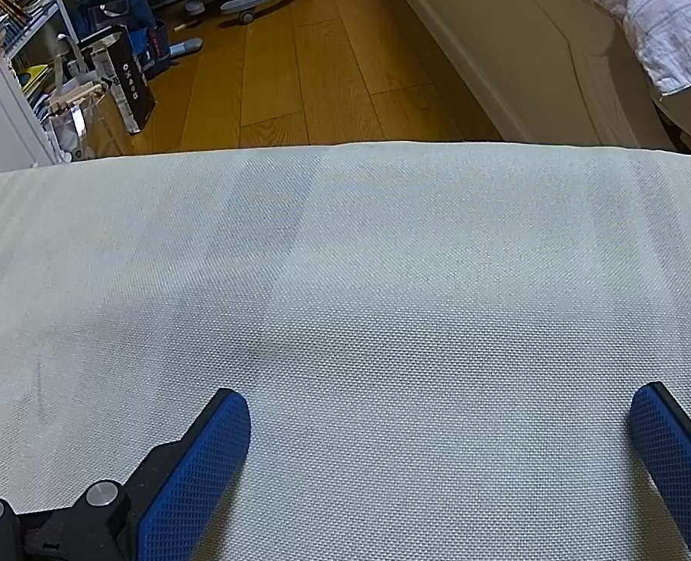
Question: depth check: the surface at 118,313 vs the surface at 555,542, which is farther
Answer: the surface at 118,313

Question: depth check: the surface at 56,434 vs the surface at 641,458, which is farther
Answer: the surface at 56,434

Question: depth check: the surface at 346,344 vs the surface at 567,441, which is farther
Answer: the surface at 346,344

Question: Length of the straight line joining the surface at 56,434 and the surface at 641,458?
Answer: 16.2 cm

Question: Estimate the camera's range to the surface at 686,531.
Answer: 6.1 cm

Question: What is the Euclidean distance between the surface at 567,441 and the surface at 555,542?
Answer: 2.5 cm

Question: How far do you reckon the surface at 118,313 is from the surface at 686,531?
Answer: 16.3 cm

